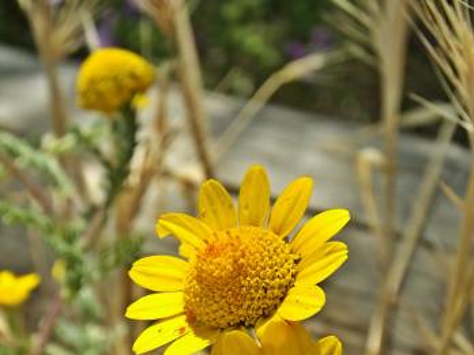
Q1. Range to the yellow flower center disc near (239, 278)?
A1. roughly 9 inches

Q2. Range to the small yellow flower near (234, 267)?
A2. roughly 9 inches

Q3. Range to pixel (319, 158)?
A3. roughly 16 inches

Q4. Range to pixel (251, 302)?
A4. roughly 9 inches

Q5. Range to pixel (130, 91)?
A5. roughly 12 inches

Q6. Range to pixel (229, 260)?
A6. roughly 9 inches

